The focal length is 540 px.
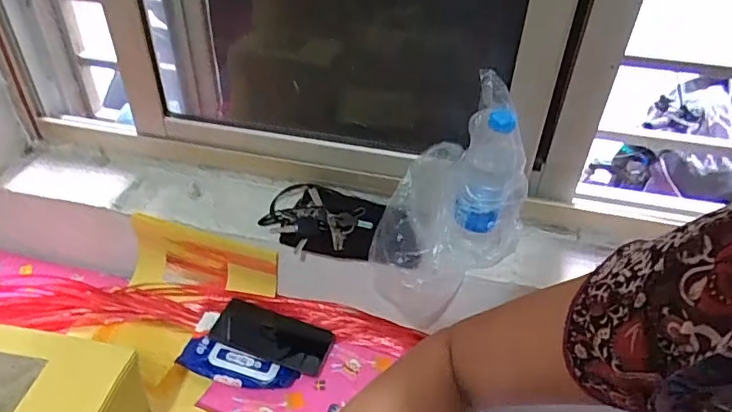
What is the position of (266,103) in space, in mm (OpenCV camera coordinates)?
(-236, -244, 1290)

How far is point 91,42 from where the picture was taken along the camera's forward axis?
39.16 inches

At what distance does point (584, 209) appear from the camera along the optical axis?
752 mm

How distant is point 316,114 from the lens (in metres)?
1.213

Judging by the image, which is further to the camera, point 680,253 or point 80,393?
point 80,393

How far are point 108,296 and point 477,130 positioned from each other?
0.589 metres

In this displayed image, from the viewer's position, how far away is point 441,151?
72.6 cm

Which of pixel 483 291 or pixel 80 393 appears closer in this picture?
pixel 80 393

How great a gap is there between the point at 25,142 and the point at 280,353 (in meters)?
0.565

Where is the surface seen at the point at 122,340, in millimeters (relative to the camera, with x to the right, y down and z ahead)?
(-348, 192, 774)

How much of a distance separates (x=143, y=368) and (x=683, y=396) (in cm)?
72.6

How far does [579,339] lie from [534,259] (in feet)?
1.506

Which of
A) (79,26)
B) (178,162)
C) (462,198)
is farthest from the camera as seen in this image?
(79,26)

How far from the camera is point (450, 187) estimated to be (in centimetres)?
70.4

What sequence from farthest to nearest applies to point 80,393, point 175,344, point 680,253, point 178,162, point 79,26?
1. point 79,26
2. point 178,162
3. point 175,344
4. point 80,393
5. point 680,253

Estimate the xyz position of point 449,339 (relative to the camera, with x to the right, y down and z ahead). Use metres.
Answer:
(0.059, 0.095, 0.384)

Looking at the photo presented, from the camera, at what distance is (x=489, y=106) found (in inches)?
24.27

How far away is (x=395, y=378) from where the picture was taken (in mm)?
377

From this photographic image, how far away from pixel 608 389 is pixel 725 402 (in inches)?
3.70

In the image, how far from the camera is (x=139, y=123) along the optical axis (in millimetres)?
872

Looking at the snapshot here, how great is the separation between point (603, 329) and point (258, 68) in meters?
1.073

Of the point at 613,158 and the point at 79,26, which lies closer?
the point at 79,26

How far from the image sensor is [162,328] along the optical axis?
798mm
